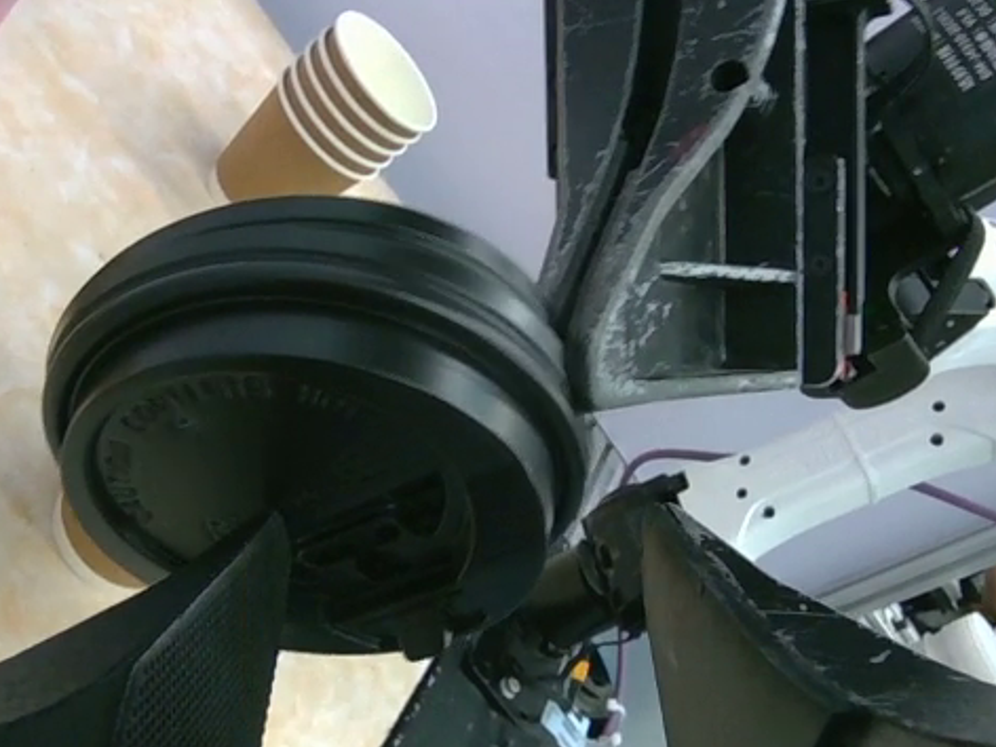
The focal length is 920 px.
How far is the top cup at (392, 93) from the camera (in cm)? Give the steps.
Real size ≈ 8.3 cm
Opposite edges: (330, 27), (426, 129)
Size in the image = √((426 − 330)² + (129 − 27)²) = 140 px
Distance from the camera = focal length × real size ÷ size in the image = 920 × 8.3 ÷ 140 = 54.5 cm
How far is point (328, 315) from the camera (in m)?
0.12
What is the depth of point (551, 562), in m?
0.64
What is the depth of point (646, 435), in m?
0.93
